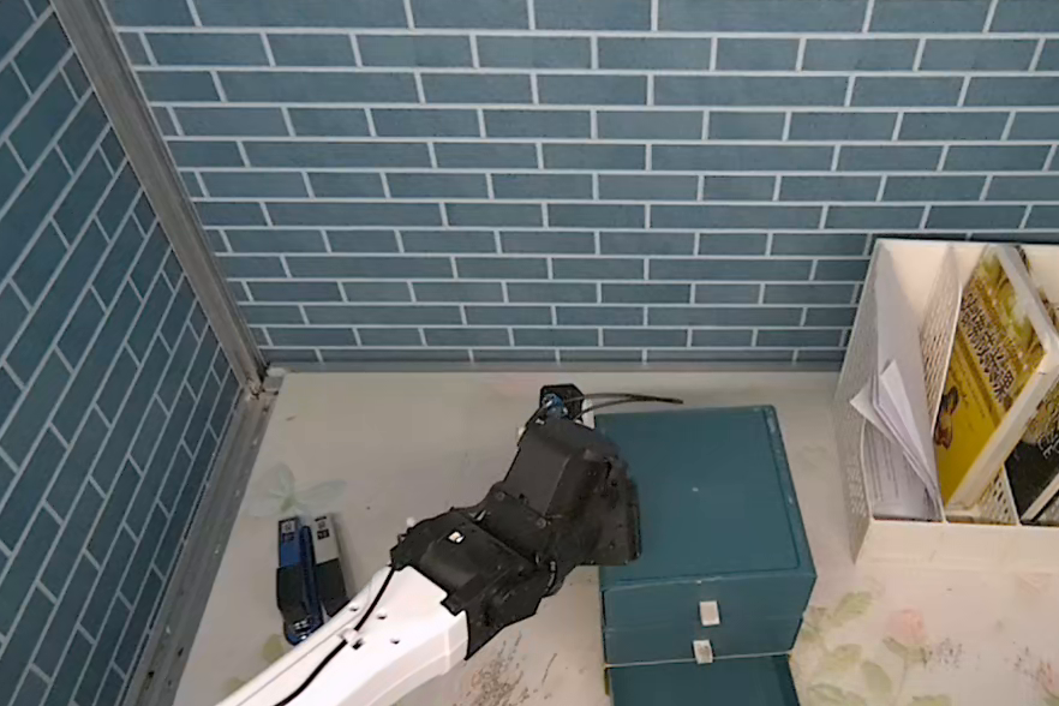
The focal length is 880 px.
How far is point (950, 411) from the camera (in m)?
1.06
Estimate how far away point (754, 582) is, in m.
0.77
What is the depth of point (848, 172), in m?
1.04
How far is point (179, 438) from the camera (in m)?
1.10
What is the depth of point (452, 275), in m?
1.16
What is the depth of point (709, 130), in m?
1.00
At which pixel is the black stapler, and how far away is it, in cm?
(324, 526), 102.7 cm
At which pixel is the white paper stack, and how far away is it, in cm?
(881, 398), 85.4 cm
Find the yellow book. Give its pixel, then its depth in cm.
(1011, 348), 93.4 cm
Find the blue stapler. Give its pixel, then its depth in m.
(297, 546), 1.020 m
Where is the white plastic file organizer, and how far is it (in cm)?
(1003, 406), 94.4 cm
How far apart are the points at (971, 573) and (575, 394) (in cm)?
57.3
